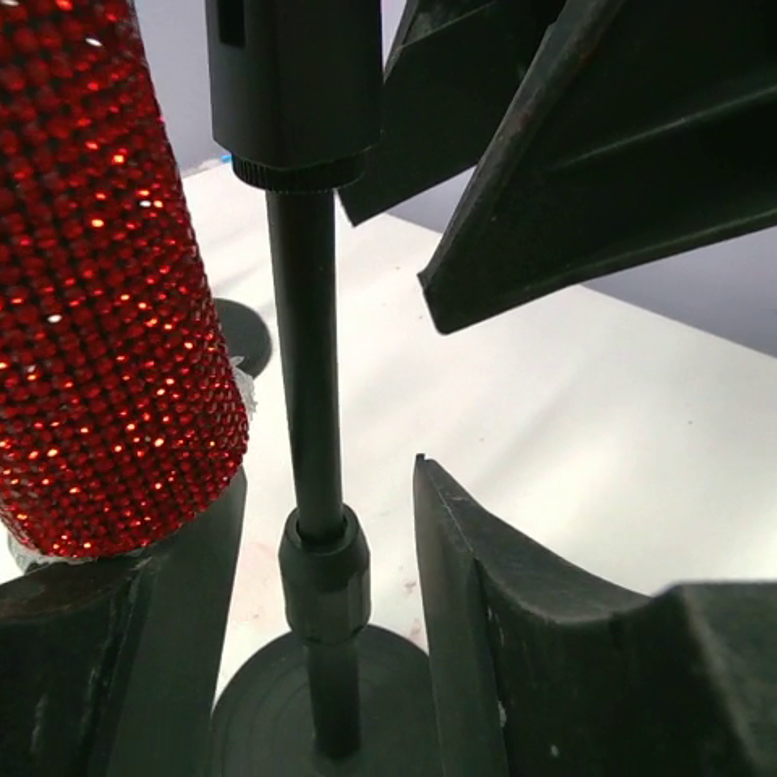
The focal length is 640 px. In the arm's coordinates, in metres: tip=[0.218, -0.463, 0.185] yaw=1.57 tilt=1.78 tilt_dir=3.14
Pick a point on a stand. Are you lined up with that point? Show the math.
Stand: at (335, 700)
Spot straight below the gripper: (330, 513)
Offset right in the image ≈ -0.001 m
Offset up in the image ≈ -0.002 m
Image right, in the arm's axes = (cos(yaw), sin(yaw)) = (cos(1.57), sin(1.57)) = (0.001, 1.000)
Image up, in the arm's axes = (-sin(yaw), cos(yaw)) = (-1.000, 0.001)
Move = offset right × image right + offset up × image up = -0.001 × (0.001, 1.000) + (-0.002) × (-1.000, 0.001) = (0.002, -0.001) m
Goal = tip + move = (0.218, -0.463) + (0.002, -0.001) = (0.220, -0.464) m
Distance to move = √(0.002² + (-0.001)²) = 0.002 m
Lined up (within 0.02 m)? 0.002 < 0.02, so yes
